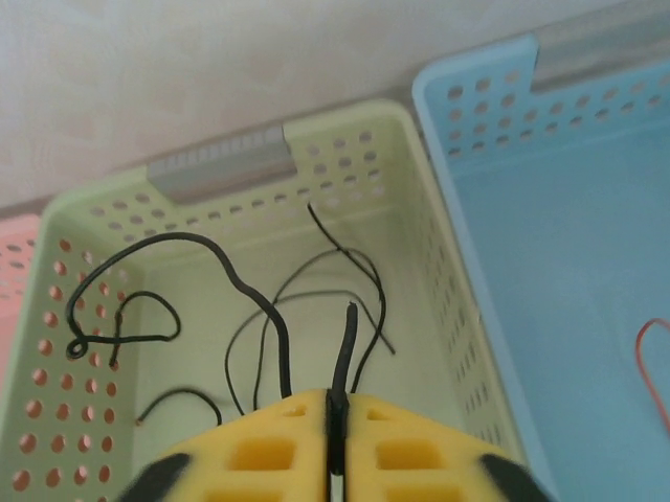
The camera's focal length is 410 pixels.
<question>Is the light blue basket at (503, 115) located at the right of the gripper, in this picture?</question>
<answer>yes</answer>
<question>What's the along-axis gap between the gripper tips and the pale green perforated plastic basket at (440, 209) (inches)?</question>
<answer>4</answer>
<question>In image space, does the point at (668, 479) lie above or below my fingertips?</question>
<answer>below</answer>
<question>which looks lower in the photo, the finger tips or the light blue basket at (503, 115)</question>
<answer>the finger tips</answer>
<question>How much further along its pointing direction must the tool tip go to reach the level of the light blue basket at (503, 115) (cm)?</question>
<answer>18</answer>
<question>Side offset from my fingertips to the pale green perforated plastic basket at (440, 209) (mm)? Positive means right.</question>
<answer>45</answer>
